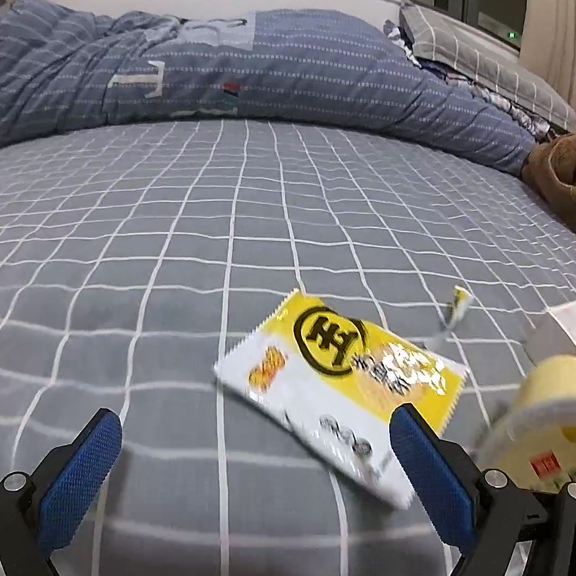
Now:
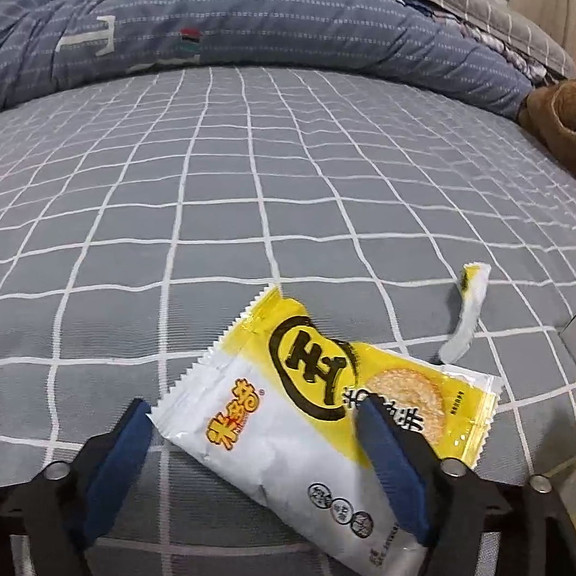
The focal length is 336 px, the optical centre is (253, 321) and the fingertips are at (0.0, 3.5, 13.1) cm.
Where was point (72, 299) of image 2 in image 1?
[153, 293]
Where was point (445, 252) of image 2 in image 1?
[430, 285]
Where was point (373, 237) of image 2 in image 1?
[375, 271]
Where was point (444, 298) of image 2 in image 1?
[426, 315]
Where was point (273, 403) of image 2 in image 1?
[295, 363]
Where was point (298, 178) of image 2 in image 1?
[321, 226]
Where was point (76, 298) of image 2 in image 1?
[155, 293]
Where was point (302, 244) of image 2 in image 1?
[322, 273]
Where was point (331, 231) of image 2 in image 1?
[344, 266]
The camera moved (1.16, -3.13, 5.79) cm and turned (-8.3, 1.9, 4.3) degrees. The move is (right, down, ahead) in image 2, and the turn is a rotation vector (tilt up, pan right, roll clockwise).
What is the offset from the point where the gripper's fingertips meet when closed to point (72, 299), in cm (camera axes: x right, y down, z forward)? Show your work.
In image 1: (153, 293)
Lens distortion: too large to triangulate
Depth ~ 14.0 cm
Right of the camera ~ -8.4 cm
Down from the camera ~ -1.0 cm
From the fingertips = (right, down, depth) - fingertips = (-8.4, -1.0, 14.0) - (0.0, 3.5, 13.1) = (-8.4, -4.5, 0.9) cm
Is that point where the fingertips would close? no
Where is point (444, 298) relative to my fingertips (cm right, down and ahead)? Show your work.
In image 1: (426, 315)
Lens distortion: noticeable, but triangulation still works here
Corrected for the turn = (426, 315) rotated by (8.3, -1.9, -4.3) degrees = (412, 254)
Disparity in y = 254 - 298 = -44 px
Pixels from centre = 254 - 321 = -67 px
Depth = (focal length * move down - pixels from centre * move ahead) / disparity = (336 * (-3.13) - (-67) * 5.79) / (-44) = (-1051.68 - (-387.93)) / (-44) = -663.75 / (-44) = 15.1 cm
Right of the camera ~ 9.7 cm
Down from the camera ~ -1.2 cm
From the fingertips = (right, down, depth) - fingertips = (9.7, -1.2, 15.1) - (0.0, 3.5, 13.1) = (9.7, -4.7, 2.0) cm
Is that point where the fingertips would close? no
